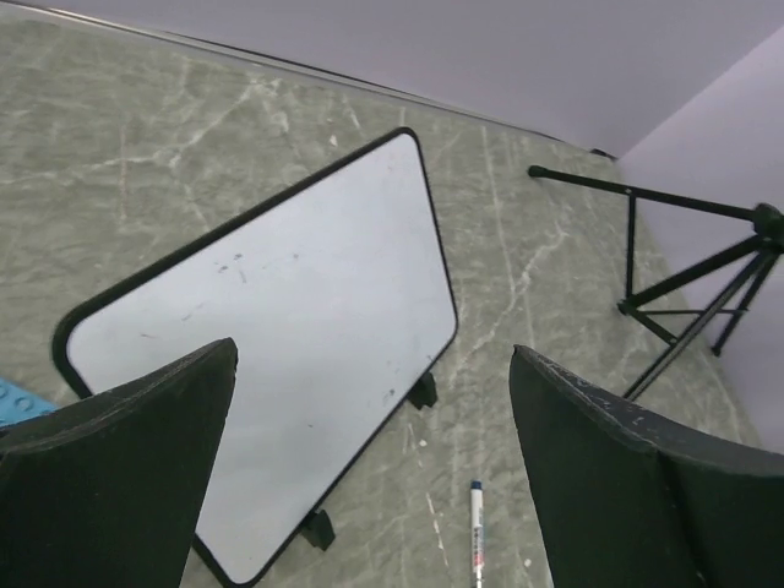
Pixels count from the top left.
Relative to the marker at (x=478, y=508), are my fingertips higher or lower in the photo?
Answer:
higher
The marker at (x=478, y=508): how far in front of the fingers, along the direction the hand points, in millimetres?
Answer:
46
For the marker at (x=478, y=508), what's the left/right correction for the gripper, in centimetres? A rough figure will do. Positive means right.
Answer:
8
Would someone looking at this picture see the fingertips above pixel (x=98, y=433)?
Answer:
yes
